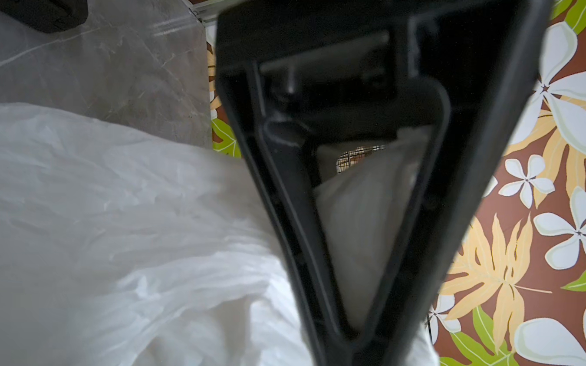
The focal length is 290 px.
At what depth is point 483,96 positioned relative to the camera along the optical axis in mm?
42

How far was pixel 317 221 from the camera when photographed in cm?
7.3

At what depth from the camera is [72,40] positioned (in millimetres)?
412

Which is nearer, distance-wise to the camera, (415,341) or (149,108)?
(415,341)

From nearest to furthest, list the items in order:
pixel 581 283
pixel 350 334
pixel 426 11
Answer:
pixel 426 11
pixel 350 334
pixel 581 283

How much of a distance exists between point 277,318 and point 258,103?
4.7 cm

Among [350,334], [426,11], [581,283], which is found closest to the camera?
[426,11]

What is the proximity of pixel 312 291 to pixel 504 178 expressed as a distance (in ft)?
2.124

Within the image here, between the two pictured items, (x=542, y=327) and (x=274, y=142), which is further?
(x=542, y=327)

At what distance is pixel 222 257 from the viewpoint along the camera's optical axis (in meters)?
0.076

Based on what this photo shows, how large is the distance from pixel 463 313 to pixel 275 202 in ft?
2.082

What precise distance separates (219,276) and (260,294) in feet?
0.038

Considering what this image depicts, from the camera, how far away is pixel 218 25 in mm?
72

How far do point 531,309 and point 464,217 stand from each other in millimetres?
667

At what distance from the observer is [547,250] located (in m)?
0.518

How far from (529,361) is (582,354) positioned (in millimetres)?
90

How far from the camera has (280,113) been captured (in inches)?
2.69

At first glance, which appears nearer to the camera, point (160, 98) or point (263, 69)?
point (263, 69)

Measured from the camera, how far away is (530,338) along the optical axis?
505 millimetres

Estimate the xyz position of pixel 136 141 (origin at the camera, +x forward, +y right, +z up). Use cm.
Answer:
(9.9, -5.0, 1.2)

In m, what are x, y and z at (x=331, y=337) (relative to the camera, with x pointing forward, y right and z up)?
(0.066, 0.009, -0.034)

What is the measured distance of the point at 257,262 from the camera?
0.074 meters

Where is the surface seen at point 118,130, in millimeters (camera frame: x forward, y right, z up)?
(102, -57, 16)
